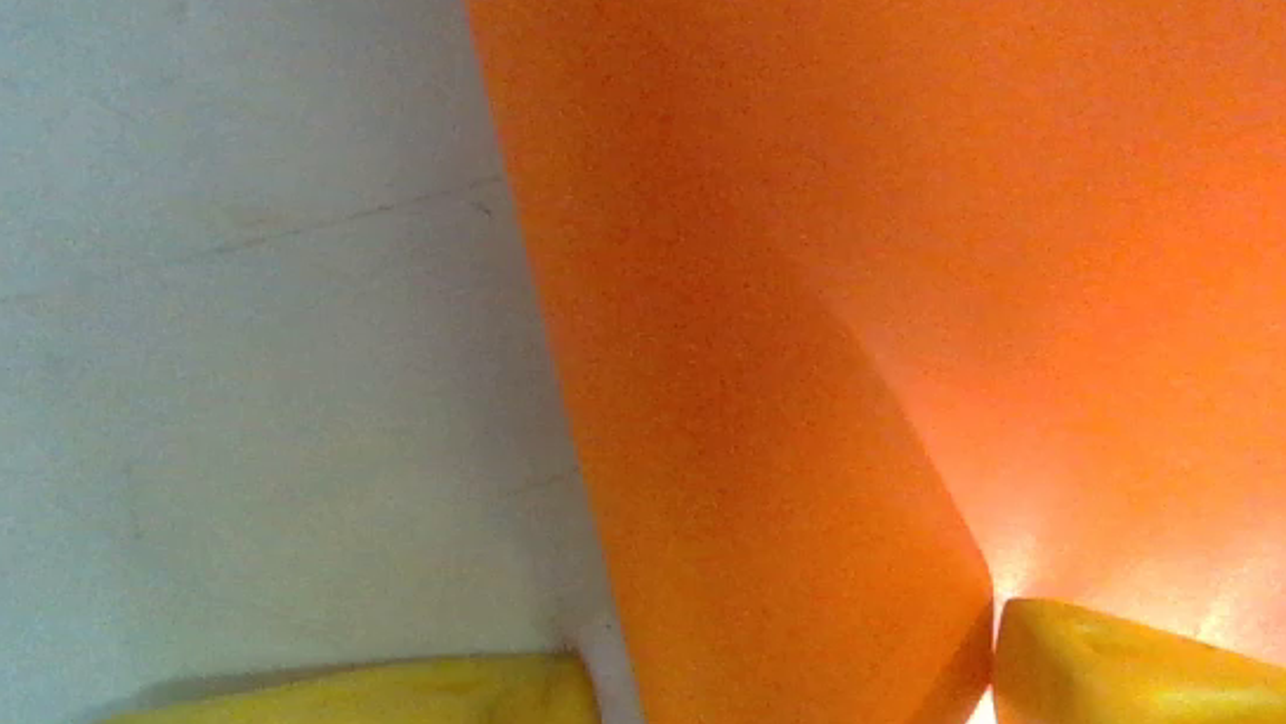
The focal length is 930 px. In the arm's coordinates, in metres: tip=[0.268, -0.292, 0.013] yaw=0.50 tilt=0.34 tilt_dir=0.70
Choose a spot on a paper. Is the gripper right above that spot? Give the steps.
Paper: at (970, 163)
Spot straight below the gripper: (750, 648)
Error right in the picture ~ 0.017 m
Error up in the picture ~ 0.050 m
Picture right, in the arm's axes = (cos(yaw), sin(yaw)) = (cos(0.50), sin(0.50)) = (0.878, 0.479)
Picture up, in the arm's axes = (-sin(yaw), cos(yaw)) = (-0.479, 0.878)
Move = error right * picture right + error up * picture up = 0.017 * (0.878, 0.479) + 0.050 * (-0.479, 0.878) = (-0.009, 0.052) m
Target = tip + move = (0.268, -0.292) + (-0.009, 0.052) = (0.259, -0.240) m
Length of the move = sqrt((-0.009)**2 + 0.052**2) = 0.053 m
Lined up (within 0.02 m)? 0.053 >= 0.02, so no
